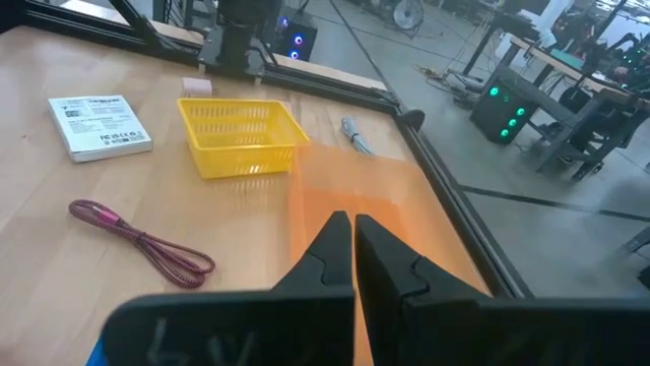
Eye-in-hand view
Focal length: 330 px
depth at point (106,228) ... 12 inches
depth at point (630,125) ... 122 inches
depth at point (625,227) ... 111 inches
